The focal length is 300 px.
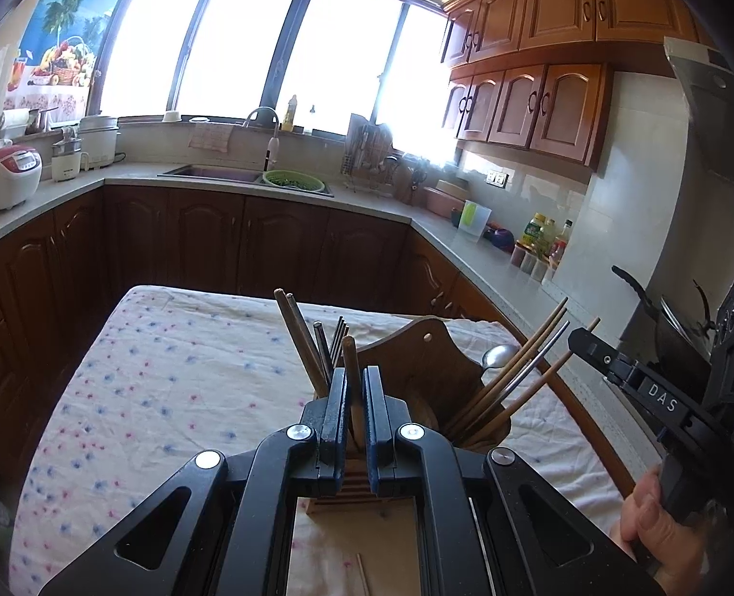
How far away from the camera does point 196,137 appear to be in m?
1.286

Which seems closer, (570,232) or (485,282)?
(485,282)

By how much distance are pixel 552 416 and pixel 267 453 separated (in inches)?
20.44

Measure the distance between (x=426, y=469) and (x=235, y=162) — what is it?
5.693 ft

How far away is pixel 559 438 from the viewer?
0.367 meters

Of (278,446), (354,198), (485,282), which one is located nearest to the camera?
(278,446)

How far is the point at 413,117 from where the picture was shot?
1682mm

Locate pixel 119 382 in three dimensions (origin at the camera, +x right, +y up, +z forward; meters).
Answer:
(-0.292, -0.101, 0.250)

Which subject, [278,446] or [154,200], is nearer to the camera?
[278,446]

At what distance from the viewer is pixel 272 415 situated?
0.984 ft

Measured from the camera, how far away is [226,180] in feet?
3.586

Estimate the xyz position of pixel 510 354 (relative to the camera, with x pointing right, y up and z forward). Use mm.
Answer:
(128, -49, 239)

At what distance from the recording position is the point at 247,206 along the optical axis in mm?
1091

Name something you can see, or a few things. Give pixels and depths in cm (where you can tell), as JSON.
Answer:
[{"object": "wooden chopstick", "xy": [349, 354]}, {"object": "spoon", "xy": [499, 356], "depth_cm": 24.1}, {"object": "grey counter", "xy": [462, 244]}, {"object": "green colander", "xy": [293, 179], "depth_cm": 131.2}, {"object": "wooden utensil holder", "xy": [417, 369], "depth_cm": 22.2}, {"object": "sink", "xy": [212, 172]}]

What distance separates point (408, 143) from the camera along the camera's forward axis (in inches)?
68.98

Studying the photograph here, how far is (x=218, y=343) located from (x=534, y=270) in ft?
3.432

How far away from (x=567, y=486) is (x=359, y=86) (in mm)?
2039

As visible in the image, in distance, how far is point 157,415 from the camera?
0.240m
